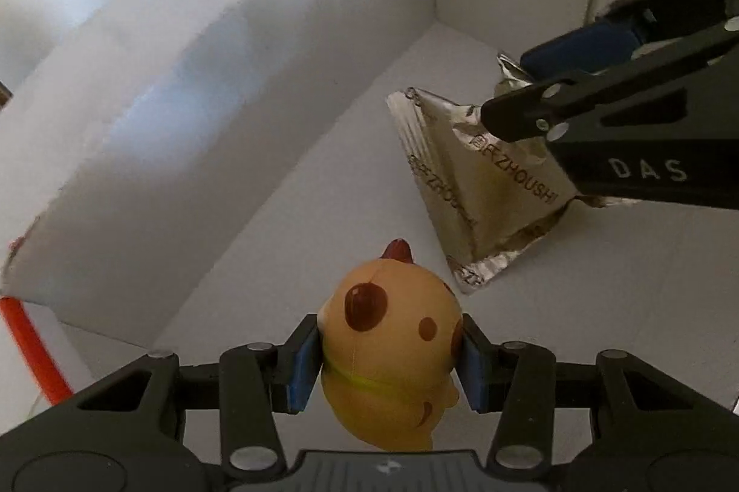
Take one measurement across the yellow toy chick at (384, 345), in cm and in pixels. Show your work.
Physical size ≈ 3.9 cm
Edge pixels: (321, 345), (458, 345)
Size in pixels = 458 - 321 = 137 px
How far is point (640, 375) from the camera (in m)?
0.08
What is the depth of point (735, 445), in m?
0.05
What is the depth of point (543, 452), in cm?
6.0
